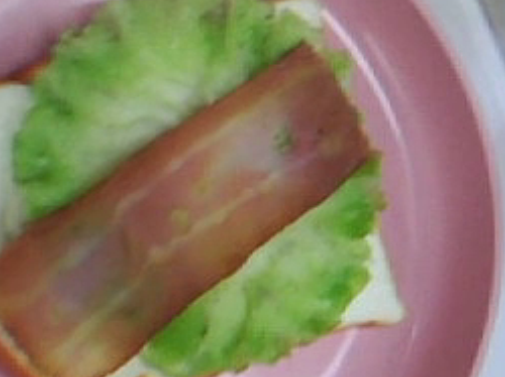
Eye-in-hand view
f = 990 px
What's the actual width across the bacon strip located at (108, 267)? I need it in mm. roughly 43 mm
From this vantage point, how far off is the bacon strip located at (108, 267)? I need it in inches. Somewhere near 10.5 in.
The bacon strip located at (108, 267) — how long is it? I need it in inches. 4.8 in.
